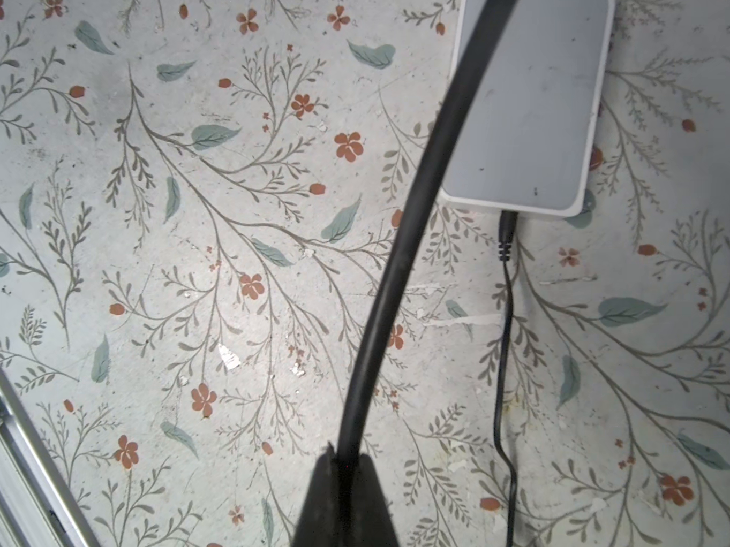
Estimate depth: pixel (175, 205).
21.7cm
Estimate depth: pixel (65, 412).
22.9cm
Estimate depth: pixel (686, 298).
19.4cm
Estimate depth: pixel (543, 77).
17.7cm
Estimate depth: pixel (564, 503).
20.3cm
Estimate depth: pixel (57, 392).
22.9cm
